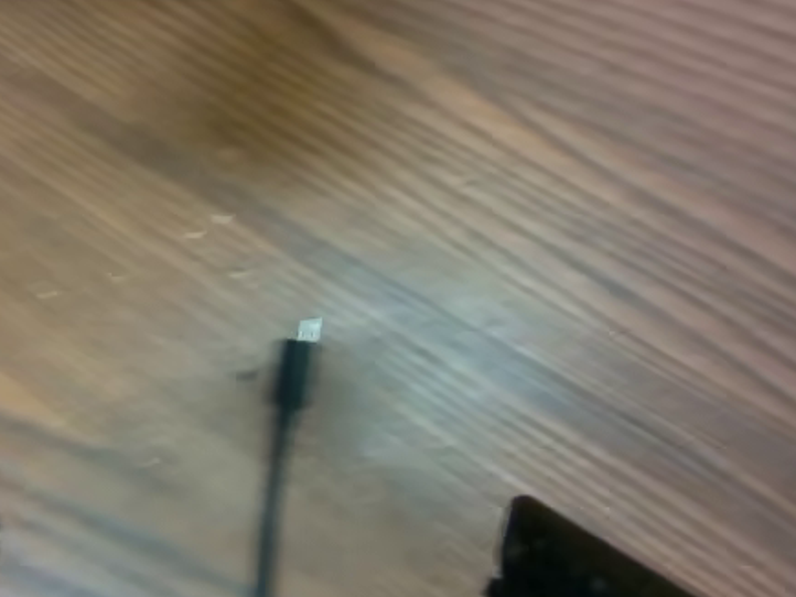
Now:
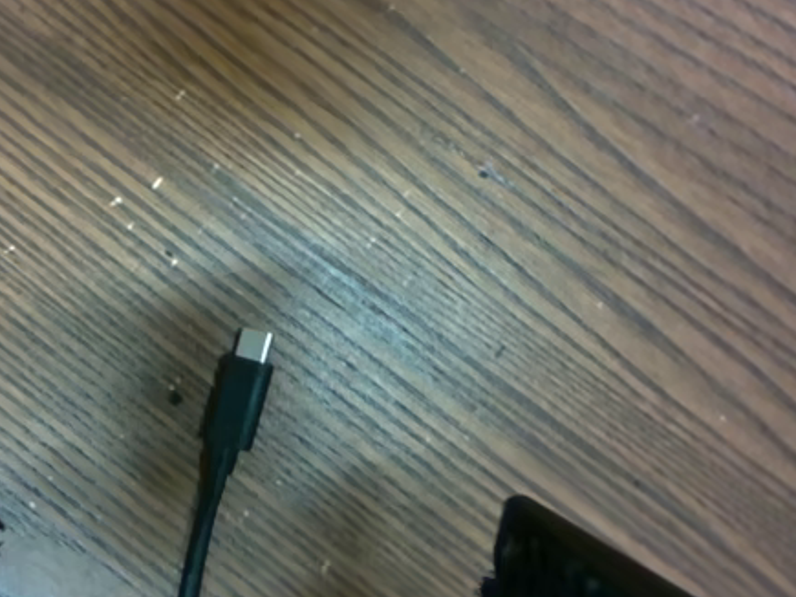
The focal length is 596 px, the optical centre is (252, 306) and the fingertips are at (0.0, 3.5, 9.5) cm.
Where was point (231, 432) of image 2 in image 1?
[292, 399]
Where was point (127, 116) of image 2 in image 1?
[193, 173]
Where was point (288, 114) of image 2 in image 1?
[312, 158]
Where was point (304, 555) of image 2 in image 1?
[358, 490]
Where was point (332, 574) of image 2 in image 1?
[381, 504]
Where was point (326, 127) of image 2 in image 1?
[342, 164]
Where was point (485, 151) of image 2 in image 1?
[471, 166]
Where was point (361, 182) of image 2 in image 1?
[373, 201]
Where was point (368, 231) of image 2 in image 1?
[384, 237]
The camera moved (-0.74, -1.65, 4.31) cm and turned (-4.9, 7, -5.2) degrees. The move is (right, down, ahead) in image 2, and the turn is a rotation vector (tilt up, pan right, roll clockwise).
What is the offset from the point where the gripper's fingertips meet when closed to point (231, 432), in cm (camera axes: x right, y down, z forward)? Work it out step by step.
Same point in image 1: (292, 399)
Lens distortion: small
Corrected for the turn = (292, 399) rotated by (4.9, -7, 5.2) degrees = (213, 347)
Parallax in y = 347 − 432 = -85 px
Pixels from centre = 347 − 306 = 41 px
Depth = (focal length × move down − pixels from centre × move ahead) ÷ parallax = (596 × (-1.65) − 41 × 4.31) ÷ (-85) = (-983.4 − 176.71) ÷ (-85) = -1160.11 ÷ (-85) = 13.6 cm
Right of the camera = (x − centre x) × depth ÷ focal length = (231 − 252) × 13.6 ÷ 596 = -0.5 cm
Down from the camera = (y − centre y) × depth ÷ focal length = (432 − 306) × 13.6 ÷ 596 = 2.9 cm
From the fingertips = (right, down, depth) − fingertips = (-0.5, 2.9, 13.6) − (0.0, 3.5, 9.5) = (-0.5, -0.6, 4.1) cm
Would closing now pinch that exact spot? no
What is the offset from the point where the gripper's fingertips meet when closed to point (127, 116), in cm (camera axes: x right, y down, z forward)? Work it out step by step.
Same point in image 1: (193, 173)
Lens distortion: small
Corrected for the turn = (193, 173) rotated by (4.9, -7, 5.2) degrees = (131, 107)
Parallax in y = 107 − 116 = -9 px, too small to triangulate
Depth by eye ≈ 14.4 cm
Right of the camera = (x − centre x) × depth ÷ focal length = (127 − 252) × 14.4 ÷ 596 = -3.0 cm
Down from the camera = (y − centre y) × depth ÷ focal length = (116 − 306) × 14.4 ÷ 596 = -4.6 cm
From the fingertips = (right, down, depth) − fingertips = (-3.0, -4.6, 14.4) − (0.0, 3.5, 9.5) = (-3.0, -8.1, 4.9) cm
Would closing now pinch that exact spot? no
